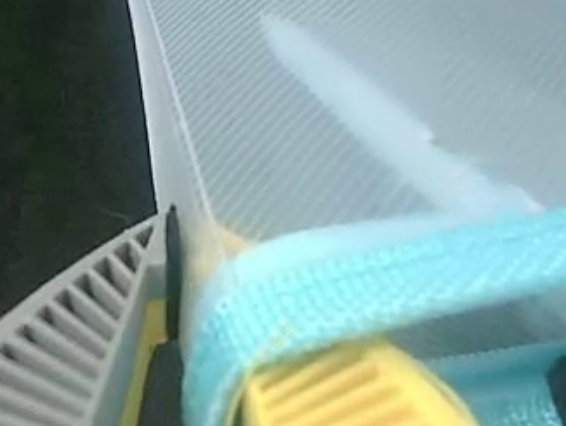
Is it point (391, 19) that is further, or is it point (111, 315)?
point (391, 19)

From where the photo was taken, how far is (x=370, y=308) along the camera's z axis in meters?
0.099

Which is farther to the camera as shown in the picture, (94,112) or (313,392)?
(94,112)

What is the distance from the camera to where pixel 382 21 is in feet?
0.771

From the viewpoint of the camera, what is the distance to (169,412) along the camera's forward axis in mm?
248

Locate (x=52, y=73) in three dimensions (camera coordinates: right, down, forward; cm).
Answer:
(-7.9, -4.8, 26.6)

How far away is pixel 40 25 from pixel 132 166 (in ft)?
0.199

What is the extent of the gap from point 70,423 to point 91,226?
0.173m

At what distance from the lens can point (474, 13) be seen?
23.8cm

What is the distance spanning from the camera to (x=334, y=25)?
9.15 inches

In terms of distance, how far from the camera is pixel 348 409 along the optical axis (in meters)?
0.091

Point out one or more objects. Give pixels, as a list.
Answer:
- pouch [415, 47]

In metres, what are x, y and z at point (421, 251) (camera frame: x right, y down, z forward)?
(0.018, 0.005, 0.104)

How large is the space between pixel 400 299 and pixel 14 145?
0.196m

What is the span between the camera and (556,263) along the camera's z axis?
10.5 centimetres

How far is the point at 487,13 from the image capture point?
23.8cm
